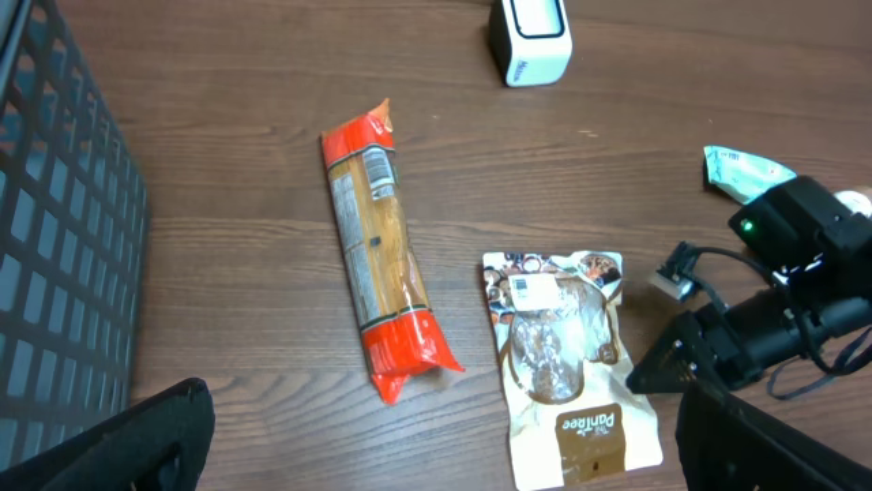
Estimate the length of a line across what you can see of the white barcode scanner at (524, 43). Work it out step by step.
Physical span: about 10.7 cm
Edges: (491, 43), (571, 43)
Span in the image = 571 - 491 = 80 px
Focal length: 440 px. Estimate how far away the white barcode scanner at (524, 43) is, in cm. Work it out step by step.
Depth = focal length * physical span / span in the image = 440 * 10.7 / 80 = 58.9 cm
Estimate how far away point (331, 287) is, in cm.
45.1
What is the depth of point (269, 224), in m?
0.466
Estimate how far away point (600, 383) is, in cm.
45.8
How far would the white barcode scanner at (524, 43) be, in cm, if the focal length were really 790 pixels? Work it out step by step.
Depth = focal length * physical span / span in the image = 790 * 10.7 / 80 = 105.7 cm
